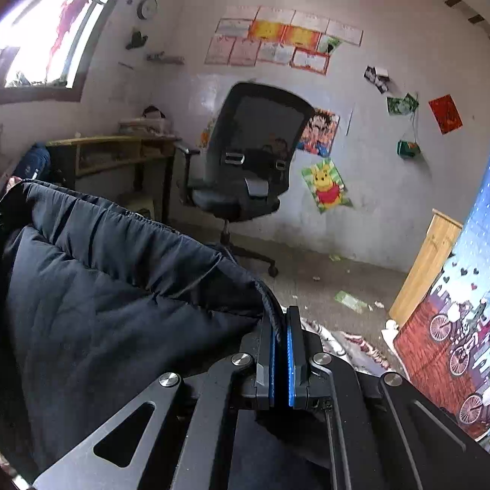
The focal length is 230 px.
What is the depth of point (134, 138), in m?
0.965
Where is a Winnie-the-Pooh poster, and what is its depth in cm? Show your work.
Pixel: (322, 177)
Edge pixels: (315, 164), (335, 206)
Size in the image = sqrt((335 - 315)**2 + (206 - 164)**2) = 47 px
Physical size ~ 36.6 cm
Depth = focal length * physical size / size in the image = 230 * 36.6 / 47 = 179.1 cm
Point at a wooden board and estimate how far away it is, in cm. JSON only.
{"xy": [443, 232], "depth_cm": 99.0}
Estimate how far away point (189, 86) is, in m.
1.378
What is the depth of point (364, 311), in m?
1.323
